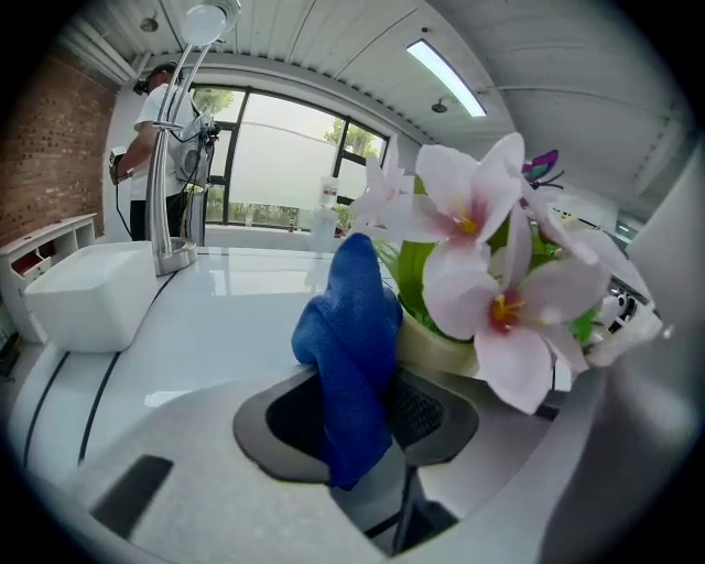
Question: Which is the more distant of the spot at x=228, y=207 and the spot at x=433, y=134?
Answer: the spot at x=433, y=134

Question: Which is the more distant of the spot at x=232, y=220 and the spot at x=421, y=134?
Answer: the spot at x=421, y=134

Question: Any idea how far the spot at x=302, y=136 is from the spot at x=421, y=134? (Unit: m)
Answer: 2.33 m

